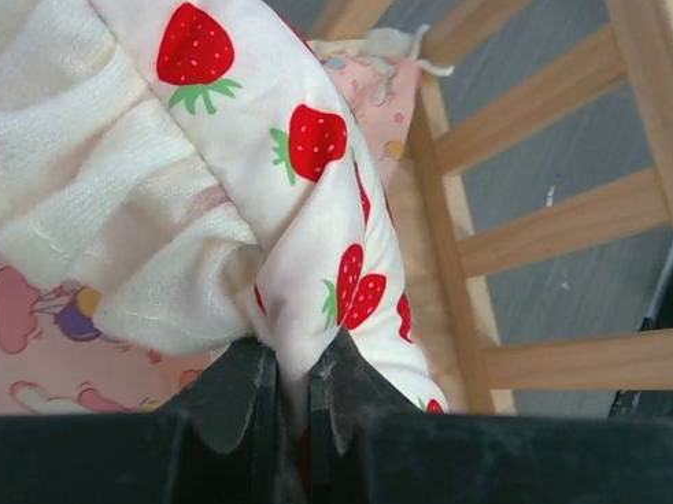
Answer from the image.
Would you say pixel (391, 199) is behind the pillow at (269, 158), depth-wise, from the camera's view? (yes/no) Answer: yes
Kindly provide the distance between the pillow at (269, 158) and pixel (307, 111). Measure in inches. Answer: 0.5in
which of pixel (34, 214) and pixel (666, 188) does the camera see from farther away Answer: pixel (666, 188)
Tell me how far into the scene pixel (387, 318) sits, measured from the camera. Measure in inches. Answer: 5.7in
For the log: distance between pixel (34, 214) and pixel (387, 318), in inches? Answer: 3.2in
